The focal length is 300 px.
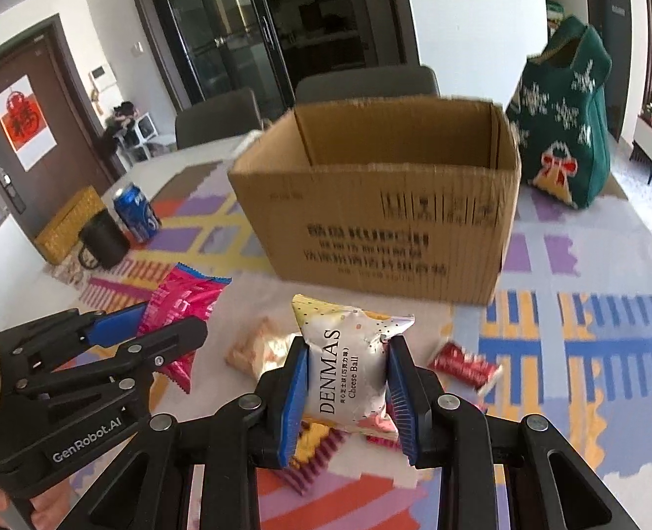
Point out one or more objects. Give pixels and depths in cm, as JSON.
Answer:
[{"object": "pink packet", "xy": [185, 297], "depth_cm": 15.3}, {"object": "green knitted bag", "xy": [564, 121], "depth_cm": 24.7}]

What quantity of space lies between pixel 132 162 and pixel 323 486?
8.126 feet

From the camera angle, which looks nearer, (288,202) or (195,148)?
(288,202)

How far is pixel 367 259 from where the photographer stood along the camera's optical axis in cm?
26.4

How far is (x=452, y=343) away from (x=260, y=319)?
0.20 metres

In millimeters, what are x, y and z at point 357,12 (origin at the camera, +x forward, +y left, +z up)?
(1169, -135, 1313)

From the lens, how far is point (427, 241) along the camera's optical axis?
0.22 m

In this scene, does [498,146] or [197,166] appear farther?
[197,166]

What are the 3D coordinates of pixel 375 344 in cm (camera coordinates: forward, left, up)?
(10.9, -1.8, -3.0)

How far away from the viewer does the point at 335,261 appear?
0.934ft

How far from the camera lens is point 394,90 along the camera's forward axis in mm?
623

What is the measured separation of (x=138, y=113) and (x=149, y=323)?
2.31 meters

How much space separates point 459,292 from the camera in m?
0.25

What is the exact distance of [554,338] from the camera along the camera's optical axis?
0.704 feet

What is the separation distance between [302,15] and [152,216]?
12.049 ft

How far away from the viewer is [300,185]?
8.78 inches

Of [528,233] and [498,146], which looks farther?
[528,233]

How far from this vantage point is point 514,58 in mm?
893
